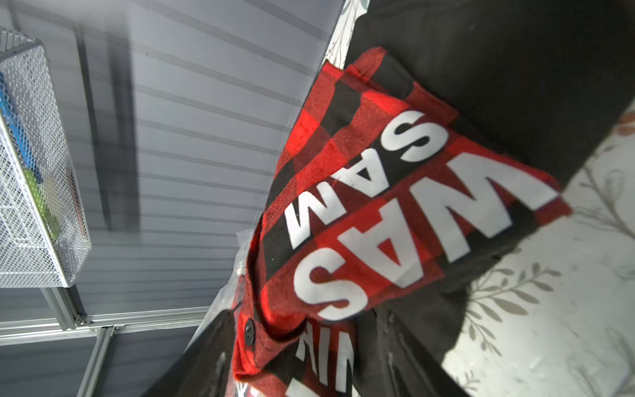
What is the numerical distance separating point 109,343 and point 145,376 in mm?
156

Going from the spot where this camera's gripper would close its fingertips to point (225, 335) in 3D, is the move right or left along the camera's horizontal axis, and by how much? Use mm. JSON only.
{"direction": "left", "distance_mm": 32}

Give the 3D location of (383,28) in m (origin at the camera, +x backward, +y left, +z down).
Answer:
(-0.208, -0.071, -0.146)

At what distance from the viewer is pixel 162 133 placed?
409 mm

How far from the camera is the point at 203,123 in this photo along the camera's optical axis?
41.5 centimetres

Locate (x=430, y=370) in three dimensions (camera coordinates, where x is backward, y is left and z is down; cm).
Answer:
(-6.2, -3.4, 4.6)

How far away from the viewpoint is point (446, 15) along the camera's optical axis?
0.154 m

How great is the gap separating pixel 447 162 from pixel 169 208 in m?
0.575

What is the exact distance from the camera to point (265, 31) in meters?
0.350

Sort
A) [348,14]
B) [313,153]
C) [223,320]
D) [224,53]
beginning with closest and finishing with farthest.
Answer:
1. [223,320]
2. [313,153]
3. [348,14]
4. [224,53]

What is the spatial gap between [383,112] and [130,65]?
393 millimetres

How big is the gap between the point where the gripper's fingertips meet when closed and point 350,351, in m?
0.117

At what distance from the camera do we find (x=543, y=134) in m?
0.110

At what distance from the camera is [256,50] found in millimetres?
363

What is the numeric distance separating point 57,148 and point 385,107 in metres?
0.452

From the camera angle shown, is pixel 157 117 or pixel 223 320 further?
pixel 157 117

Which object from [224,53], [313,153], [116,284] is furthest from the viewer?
[116,284]

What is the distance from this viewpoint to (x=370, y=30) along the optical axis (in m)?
0.226

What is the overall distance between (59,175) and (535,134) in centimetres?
54.2

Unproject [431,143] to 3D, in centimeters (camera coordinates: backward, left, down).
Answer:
(-10.3, -5.7, -2.2)

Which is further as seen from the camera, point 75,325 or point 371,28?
point 75,325

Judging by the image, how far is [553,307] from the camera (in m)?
0.104

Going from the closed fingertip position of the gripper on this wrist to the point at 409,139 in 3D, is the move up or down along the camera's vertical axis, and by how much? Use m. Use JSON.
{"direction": "up", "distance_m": 0.077}

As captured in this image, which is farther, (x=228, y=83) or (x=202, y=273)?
(x=202, y=273)

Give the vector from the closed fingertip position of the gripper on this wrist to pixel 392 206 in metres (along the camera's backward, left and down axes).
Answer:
(-0.003, -0.037, -0.046)

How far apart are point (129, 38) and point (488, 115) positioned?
1.431 ft

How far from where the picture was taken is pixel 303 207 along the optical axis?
12.0 centimetres
